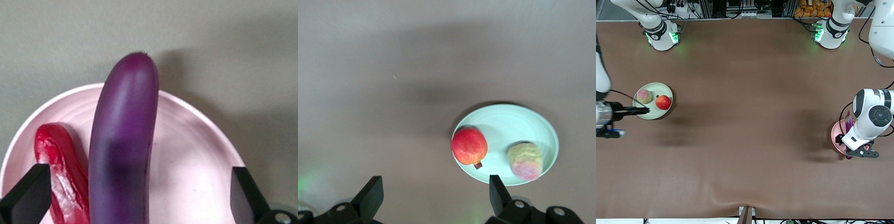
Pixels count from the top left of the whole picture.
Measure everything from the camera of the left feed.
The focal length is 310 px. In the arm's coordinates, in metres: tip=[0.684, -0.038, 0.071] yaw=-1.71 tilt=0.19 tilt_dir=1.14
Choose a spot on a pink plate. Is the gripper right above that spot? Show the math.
Pink plate: at (198, 168)
Spot straight below the gripper: (148, 172)
Gap right in the picture ~ 0.025 m
Gap up in the picture ~ -0.016 m
Picture right, in the arm's axes = (cos(yaw), sin(yaw)) = (cos(-1.71), sin(-1.71)) = (-0.139, -0.990)
Picture up, in the arm's axes = (-sin(yaw), cos(yaw)) = (0.990, -0.139)
Move = gap right * picture right + gap up * picture up = 0.025 * (-0.139, -0.990) + (-0.016) * (0.990, -0.139) = (-0.019, -0.023) m
New position = tip + move = (0.684, -0.038) + (-0.019, -0.023) = (0.665, -0.061) m
Length of the move = sqrt((-0.019)**2 + (-0.023)**2) = 0.030 m
Lined up (within 0.02 m)? 0.030 >= 0.02, so no
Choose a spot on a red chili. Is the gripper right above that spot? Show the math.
Red chili: at (63, 187)
Spot straight below the gripper: (148, 172)
Gap right in the picture ~ -0.069 m
Gap up in the picture ~ -0.024 m
Picture right, in the arm's axes = (cos(yaw), sin(yaw)) = (cos(-1.71), sin(-1.71)) = (-0.139, -0.990)
Picture up, in the arm's axes = (-sin(yaw), cos(yaw)) = (0.990, -0.139)
Move = gap right * picture right + gap up * picture up = -0.069 * (-0.139, -0.990) + (-0.024) * (0.990, -0.139) = (-0.014, 0.072) m
New position = tip + move = (0.684, -0.038) + (-0.014, 0.072) = (0.670, 0.034) m
Length of the move = sqrt((-0.014)**2 + 0.072**2) = 0.073 m
Lined up (within 0.02 m)? 0.073 >= 0.02, so no
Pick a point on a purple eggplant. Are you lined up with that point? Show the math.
Purple eggplant: at (122, 151)
Spot straight below the gripper: (148, 172)
Gap right in the picture ~ -0.011 m
Gap up in the picture ~ 0.017 m
Picture right, in the arm's axes = (cos(yaw), sin(yaw)) = (cos(-1.71), sin(-1.71)) = (-0.139, -0.990)
Picture up, in the arm's axes = (-sin(yaw), cos(yaw)) = (0.990, -0.139)
Move = gap right * picture right + gap up * picture up = -0.011 * (-0.139, -0.990) + 0.017 * (0.990, -0.139) = (0.018, 0.009) m
New position = tip + move = (0.684, -0.038) + (0.018, 0.009) = (0.702, -0.029) m
Length of the move = sqrt(0.018**2 + 0.009**2) = 0.02012 m
Lined up (within 0.02 m)? 0.02012 >= 0.02, so no
